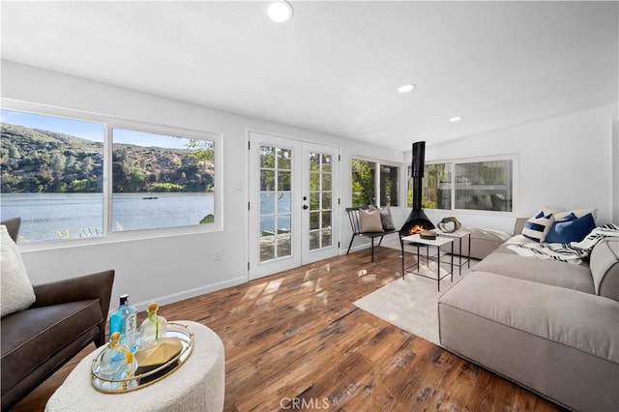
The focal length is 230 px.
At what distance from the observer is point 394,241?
520 cm

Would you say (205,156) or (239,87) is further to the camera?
(205,156)

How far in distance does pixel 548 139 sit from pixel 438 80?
9.98ft

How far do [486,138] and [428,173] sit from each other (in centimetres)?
124

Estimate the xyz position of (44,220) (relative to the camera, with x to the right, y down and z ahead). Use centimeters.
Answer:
(-221, 12, 191)

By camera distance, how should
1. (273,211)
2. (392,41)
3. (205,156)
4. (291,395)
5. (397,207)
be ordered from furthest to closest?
(397,207) → (273,211) → (205,156) → (392,41) → (291,395)

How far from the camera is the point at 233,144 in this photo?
9.29 feet

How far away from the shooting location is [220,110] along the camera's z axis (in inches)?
107

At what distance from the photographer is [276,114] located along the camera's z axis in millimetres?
2920

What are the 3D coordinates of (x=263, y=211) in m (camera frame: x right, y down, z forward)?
(-0.63, 0.07, 3.16)

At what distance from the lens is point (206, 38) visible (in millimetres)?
1544

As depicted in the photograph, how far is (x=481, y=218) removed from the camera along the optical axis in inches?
179

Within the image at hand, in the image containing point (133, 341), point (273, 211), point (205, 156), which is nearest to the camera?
point (133, 341)

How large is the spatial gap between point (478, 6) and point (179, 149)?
2.77 meters

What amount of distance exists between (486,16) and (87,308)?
3105 millimetres

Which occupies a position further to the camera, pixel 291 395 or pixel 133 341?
pixel 291 395

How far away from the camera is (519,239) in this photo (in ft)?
10.8

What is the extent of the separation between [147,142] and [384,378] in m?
2.90

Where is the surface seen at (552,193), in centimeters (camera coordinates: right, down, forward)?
(394, -20, 370)

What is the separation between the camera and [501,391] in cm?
136

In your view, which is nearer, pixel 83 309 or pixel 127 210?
pixel 83 309

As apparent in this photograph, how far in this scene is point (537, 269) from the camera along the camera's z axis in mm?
2090

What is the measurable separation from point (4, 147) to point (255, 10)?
2.21m
